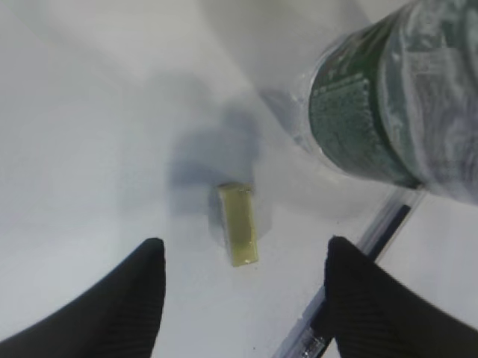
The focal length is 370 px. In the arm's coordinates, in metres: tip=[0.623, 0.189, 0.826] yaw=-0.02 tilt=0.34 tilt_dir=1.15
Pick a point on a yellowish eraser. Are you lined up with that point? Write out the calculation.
Yellowish eraser: pixel (240, 224)
Going straight down, the gripper lands at: (235, 240)
Error right in the picture ≈ 0.002 m
Error up in the picture ≈ 0.007 m
Picture right, in the arm's axes = (cos(yaw), sin(yaw)) = (cos(-0.02), sin(-0.02)) = (1.000, -0.020)
Picture up, in the arm's axes = (-sin(yaw), cos(yaw)) = (0.020, 1.000)
Move = error right × picture right + error up × picture up = 0.002 × (1.000, -0.020) + 0.007 × (0.020, 1.000) = (0.002, 0.007) m
New position = tip + move = (0.623, 0.189) + (0.002, 0.007) = (0.625, 0.196) m
Length of the move = √(0.002² + 0.007²) = 0.007 m
Lined up (within 0.02 m)? 0.007 < 0.02, so yes
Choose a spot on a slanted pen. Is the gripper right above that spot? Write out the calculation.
Slanted pen: pixel (374, 239)
Going straight down, the gripper lands at: (235, 240)
Error right in the picture ≈ 0.070 m
Error up in the picture ≈ -0.006 m
Picture right, in the arm's axes = (cos(yaw), sin(yaw)) = (cos(-0.02), sin(-0.02)) = (1.000, -0.020)
Picture up, in the arm's axes = (-sin(yaw), cos(yaw)) = (0.020, 1.000)
Move = error right × picture right + error up × picture up = 0.070 × (1.000, -0.020) + (-0.006) × (0.020, 1.000) = (0.070, -0.007) m
New position = tip + move = (0.623, 0.189) + (0.070, -0.007) = (0.693, 0.182) m
Length of the move = √(0.070² + (-0.007)²) = 0.070 m
Lined up (within 0.02 m)? 0.070 ≥ 0.02, so no
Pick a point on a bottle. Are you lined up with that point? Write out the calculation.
Bottle: pixel (388, 104)
Going straight down, the gripper lands at: (235, 240)
Error right in the picture ≈ 0.028 m
Error up in the picture ≈ 0.049 m
Picture right, in the arm's axes = (cos(yaw), sin(yaw)) = (cos(-0.02), sin(-0.02)) = (1.000, -0.020)
Picture up, in the arm's axes = (-sin(yaw), cos(yaw)) = (0.020, 1.000)
Move = error right × picture right + error up × picture up = 0.028 × (1.000, -0.020) + 0.049 × (0.020, 1.000) = (0.029, 0.048) m
New position = tip + move = (0.623, 0.189) + (0.029, 0.048) = (0.652, 0.237) m
Length of the move = √(0.029² + 0.048²) = 0.056 m
Lined up (within 0.02 m)? 0.056 ≥ 0.02, so no
